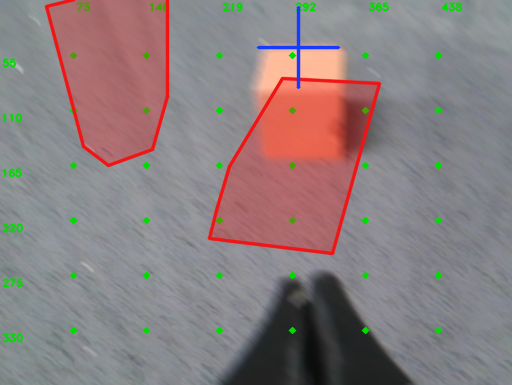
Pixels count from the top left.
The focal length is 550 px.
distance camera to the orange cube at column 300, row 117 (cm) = 38.3
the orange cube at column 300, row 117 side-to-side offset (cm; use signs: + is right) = -0.9
